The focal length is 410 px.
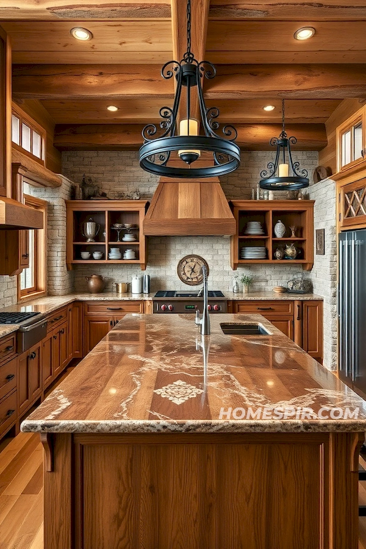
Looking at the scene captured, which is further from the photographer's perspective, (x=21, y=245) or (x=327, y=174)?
(x=327, y=174)

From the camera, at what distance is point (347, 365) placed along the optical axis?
15.1 feet

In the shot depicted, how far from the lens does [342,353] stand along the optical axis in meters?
4.77

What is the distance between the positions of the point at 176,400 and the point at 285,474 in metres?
0.50

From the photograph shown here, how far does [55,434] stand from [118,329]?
5.46 ft

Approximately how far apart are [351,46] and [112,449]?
3.81 meters

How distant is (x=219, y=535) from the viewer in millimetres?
1562

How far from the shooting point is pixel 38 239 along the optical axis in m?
5.58

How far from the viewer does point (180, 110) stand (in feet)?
12.7

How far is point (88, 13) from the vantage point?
2.71 metres

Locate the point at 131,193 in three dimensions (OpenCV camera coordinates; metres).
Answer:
(-0.77, -1.21, 6.16)

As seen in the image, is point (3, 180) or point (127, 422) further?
point (3, 180)

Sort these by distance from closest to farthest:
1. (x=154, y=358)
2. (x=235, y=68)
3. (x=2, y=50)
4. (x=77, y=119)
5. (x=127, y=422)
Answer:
(x=127, y=422), (x=154, y=358), (x=2, y=50), (x=235, y=68), (x=77, y=119)

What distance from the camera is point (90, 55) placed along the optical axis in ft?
12.6

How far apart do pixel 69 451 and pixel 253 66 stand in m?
3.69

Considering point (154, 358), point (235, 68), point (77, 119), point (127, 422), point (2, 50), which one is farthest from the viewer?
point (77, 119)

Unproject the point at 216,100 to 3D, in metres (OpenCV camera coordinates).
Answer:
(0.42, -2.14, 5.07)

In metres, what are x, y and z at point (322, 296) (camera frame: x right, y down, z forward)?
(1.89, 0.30, 5.55)

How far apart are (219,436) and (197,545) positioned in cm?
43

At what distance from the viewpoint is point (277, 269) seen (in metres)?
6.32

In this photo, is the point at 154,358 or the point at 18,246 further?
the point at 18,246

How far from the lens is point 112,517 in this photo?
1554 millimetres

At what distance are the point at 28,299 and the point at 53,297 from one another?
418 millimetres
